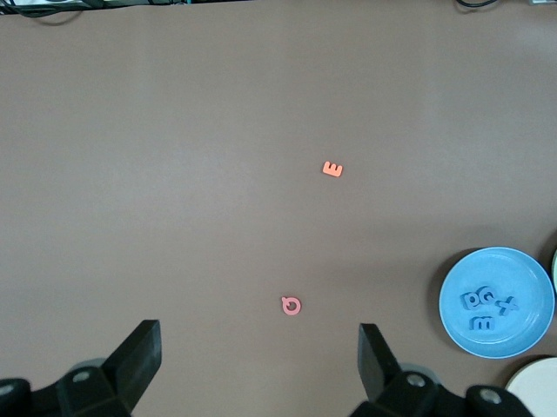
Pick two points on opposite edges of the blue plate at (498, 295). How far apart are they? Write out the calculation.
Physical span ≈ 19.8 cm
Edge pixels: (497, 248), (497, 358)
Span in pixels = 358 - 248 = 110 px
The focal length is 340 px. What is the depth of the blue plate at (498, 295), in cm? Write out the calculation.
Distance from the camera = focal length · physical span / span in pixels = 340 · 19.8 / 110 = 61.2 cm
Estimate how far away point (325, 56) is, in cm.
60.3
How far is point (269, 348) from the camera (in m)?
0.63
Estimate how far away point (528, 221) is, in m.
0.60
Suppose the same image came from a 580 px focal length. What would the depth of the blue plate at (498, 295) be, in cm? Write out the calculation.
Distance from the camera = focal length · physical span / span in pixels = 580 · 19.8 / 110 = 104.4 cm
